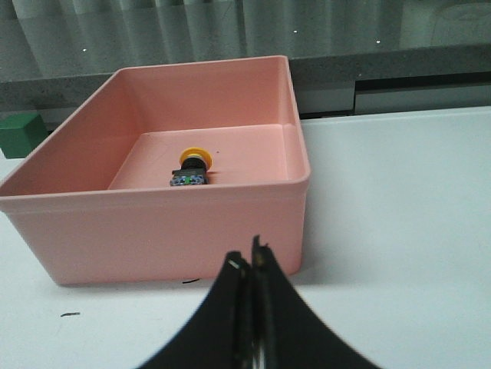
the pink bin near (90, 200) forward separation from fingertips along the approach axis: 15.1 cm
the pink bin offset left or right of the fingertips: 11.4 cm to the left
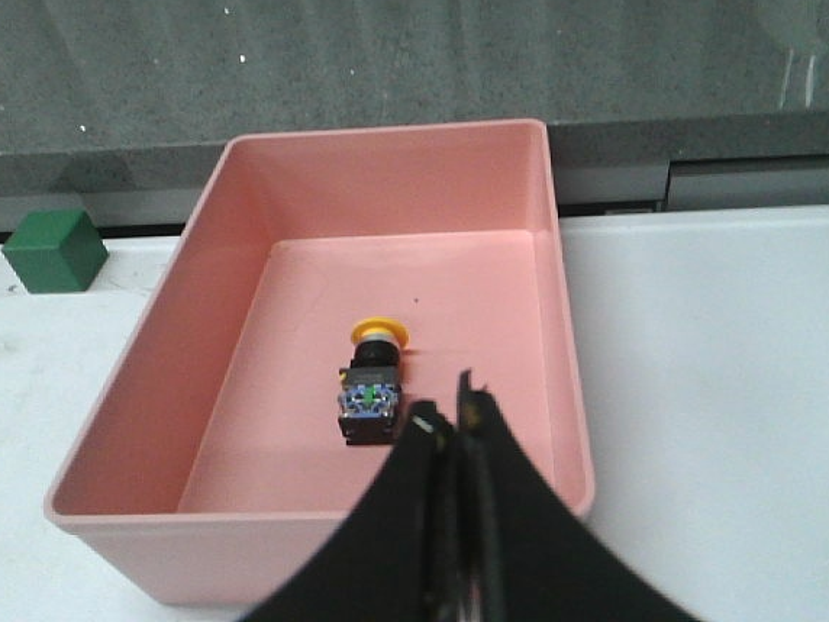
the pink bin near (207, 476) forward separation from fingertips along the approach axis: 25.8 cm
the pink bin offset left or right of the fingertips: 14.4 cm to the left
